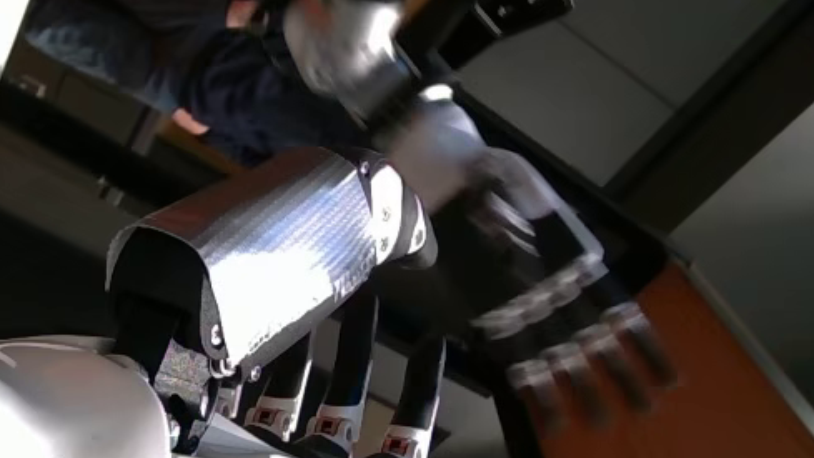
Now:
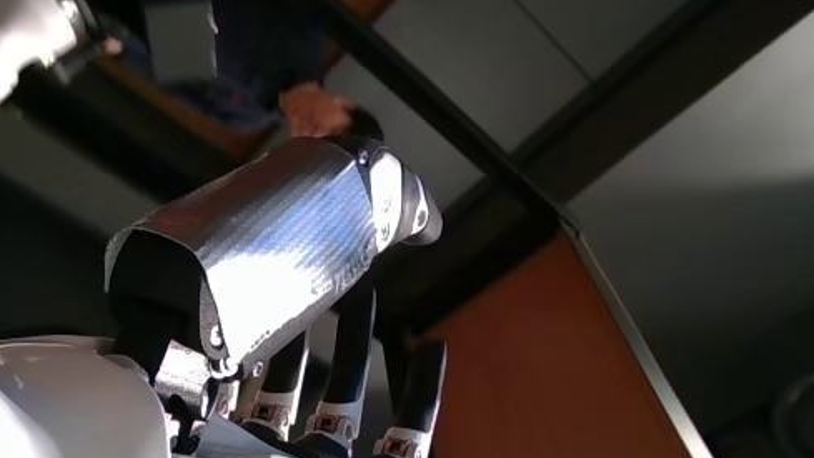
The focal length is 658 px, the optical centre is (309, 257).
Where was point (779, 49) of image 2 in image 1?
out of view
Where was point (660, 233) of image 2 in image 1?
[778, 257]
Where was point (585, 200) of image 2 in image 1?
[688, 230]
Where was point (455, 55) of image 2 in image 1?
[531, 99]
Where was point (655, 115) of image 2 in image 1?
[754, 134]
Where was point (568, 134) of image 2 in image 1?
[660, 164]
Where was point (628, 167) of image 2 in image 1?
[731, 191]
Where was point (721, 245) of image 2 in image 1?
out of view
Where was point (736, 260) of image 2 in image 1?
out of view
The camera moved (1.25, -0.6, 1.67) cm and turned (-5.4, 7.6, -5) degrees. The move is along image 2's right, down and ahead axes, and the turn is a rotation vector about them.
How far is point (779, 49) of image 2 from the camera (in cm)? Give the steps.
In image 1: out of view, so can't triangulate
Estimated depth ≈ 191.0 cm
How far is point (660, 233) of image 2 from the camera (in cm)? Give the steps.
In image 1: (778, 257)
Lens distortion: small
Without the rotation = (778, 257) rotated by (5.4, -7.6, 5) degrees = (659, 231)
Disparity in y = 231 - 233 = -2 px, too small to triangulate
Estimated depth ≈ 227.1 cm
